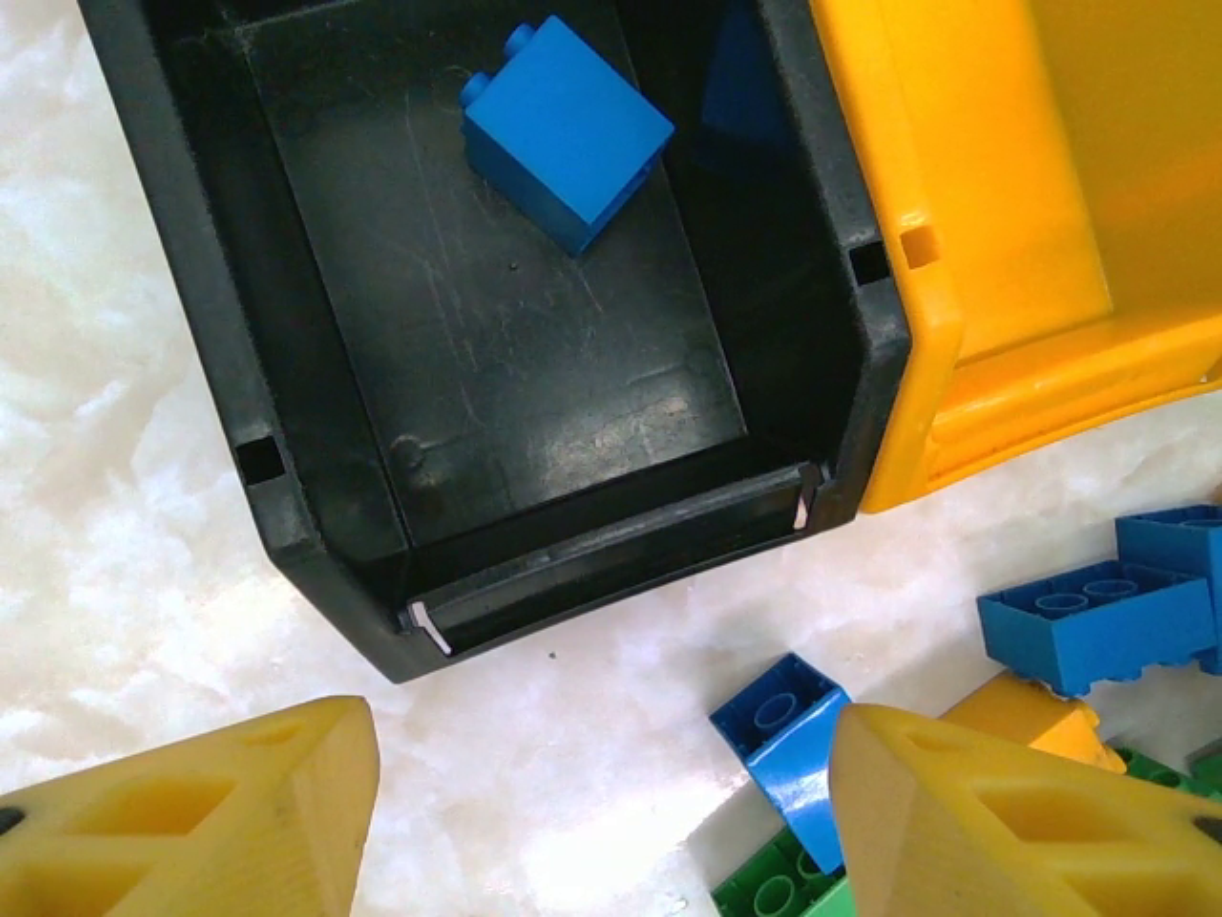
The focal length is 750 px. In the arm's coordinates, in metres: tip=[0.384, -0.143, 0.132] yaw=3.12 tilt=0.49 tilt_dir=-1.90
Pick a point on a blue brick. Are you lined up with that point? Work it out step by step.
Blue brick: at (783, 746)
Where the gripper would land: (546, 615)
Error right in the image ≈ 0.060 m
Error up in the image ≈ -0.034 m
Image right, in the arm's axes = (cos(yaw), sin(yaw)) = (cos(3.12), sin(3.12)) = (-1.000, 0.022)
Image up, in the arm's axes = (-sin(yaw), cos(yaw)) = (-0.022, -1.000)
Move = error right × image right + error up × image up = 0.060 × (-1.000, 0.022) + (-0.034) × (-0.022, -1.000) = (-0.059, 0.035) m
Target = tip + move = (0.384, -0.143) + (-0.059, 0.035) = (0.325, -0.108) m
Distance to move = √((-0.059)² + 0.035²) = 0.069 m
Lined up (within 0.02 m)? 0.069 ≥ 0.02, so no
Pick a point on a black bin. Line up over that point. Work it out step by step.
Black bin: at (344, 574)
Where the gripper would land: (546, 615)
Error right in the image ≈ -0.039 m
Error up in the image ≈ 0.015 m
Image right, in the arm's axes = (cos(yaw), sin(yaw)) = (cos(3.12), sin(3.12)) = (-1.000, 0.022)
Image up, in the arm's axes = (-sin(yaw), cos(yaw)) = (-0.022, -1.000)
Move = error right × image right + error up × image up = -0.039 × (-1.000, 0.022) + 0.015 × (-0.022, -1.000) = (0.039, -0.016) m
Target = tip + move = (0.384, -0.143) + (0.039, -0.016) = (0.423, -0.159) m
Distance to move = √(0.039² + (-0.016)²) = 0.042 m
Lined up to begin with (within 0.02 m)? 0.042 ≥ 0.02, so no
